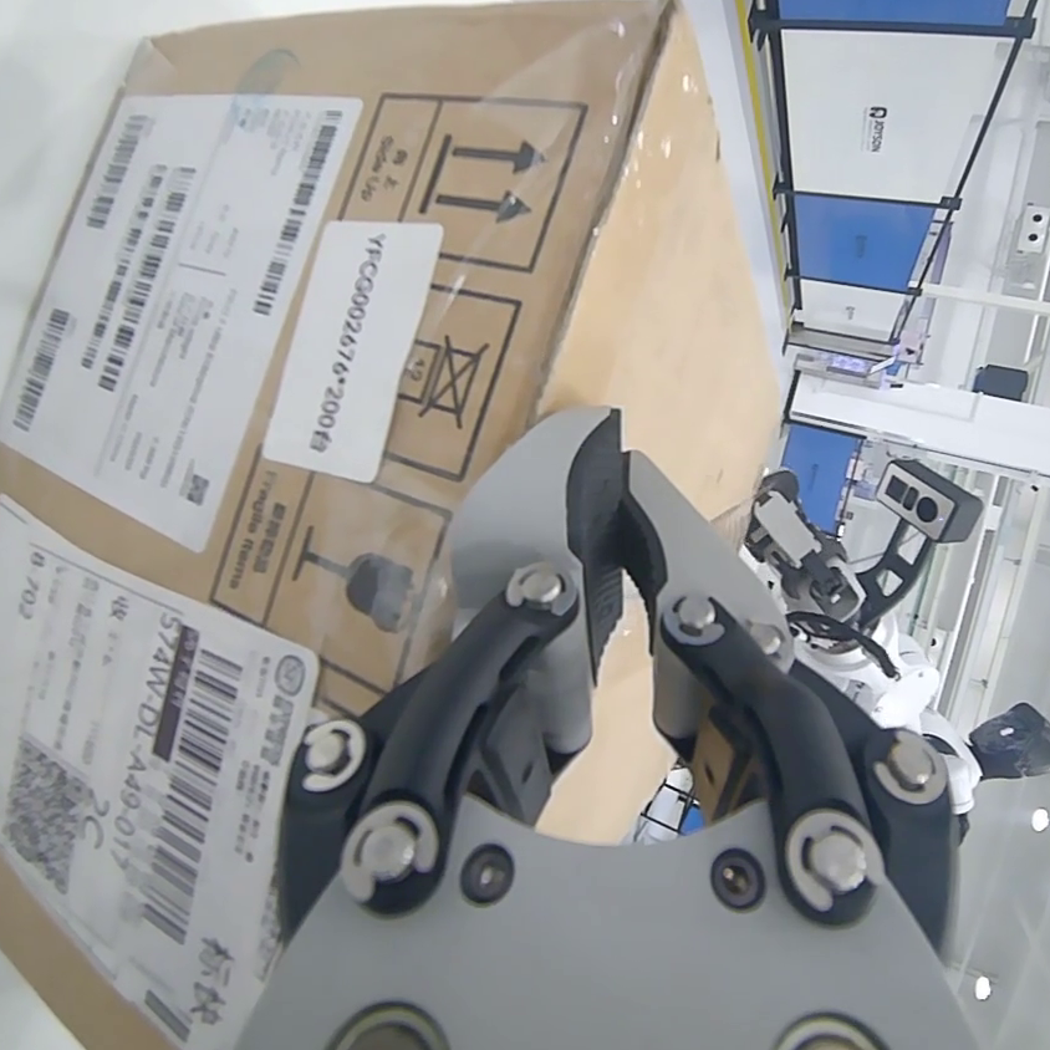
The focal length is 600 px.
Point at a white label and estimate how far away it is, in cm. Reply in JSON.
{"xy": [157, 327], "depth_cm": 13.3}
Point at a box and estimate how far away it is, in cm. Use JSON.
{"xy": [345, 250], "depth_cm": 11.8}
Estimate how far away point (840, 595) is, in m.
0.395
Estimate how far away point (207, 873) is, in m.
0.101
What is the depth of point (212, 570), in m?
0.110
